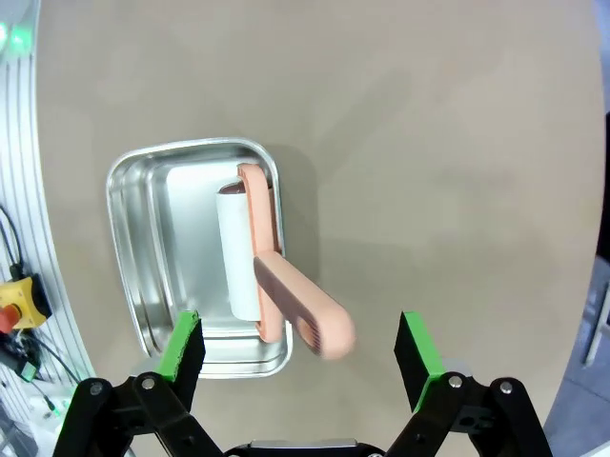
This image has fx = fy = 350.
As for the lint roller located at 240,256 and the surface at 294,198, the farther away is the surface at 294,198.
The difference in camera distance, the surface at 474,365 minus the surface at 276,21, is 9.1 cm.
Between the surface at 117,61 and the surface at 289,373, the one that comes first in depth is the surface at 117,61.
